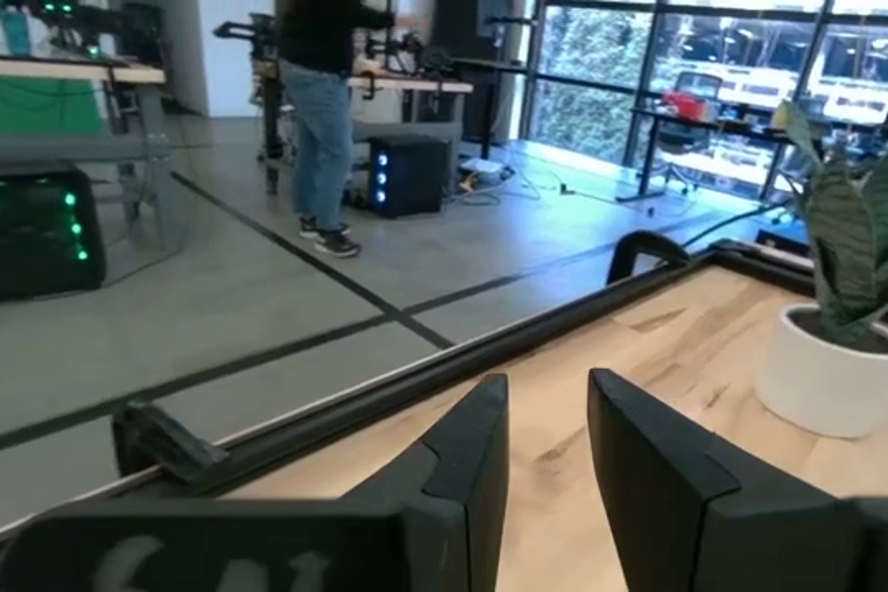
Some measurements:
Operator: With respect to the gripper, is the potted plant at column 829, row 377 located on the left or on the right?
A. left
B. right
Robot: B.
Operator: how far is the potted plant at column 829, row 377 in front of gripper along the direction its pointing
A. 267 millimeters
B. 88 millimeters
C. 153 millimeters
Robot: A.
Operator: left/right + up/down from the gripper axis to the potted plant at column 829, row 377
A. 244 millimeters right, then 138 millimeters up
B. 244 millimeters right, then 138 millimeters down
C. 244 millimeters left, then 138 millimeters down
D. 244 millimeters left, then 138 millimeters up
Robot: B.
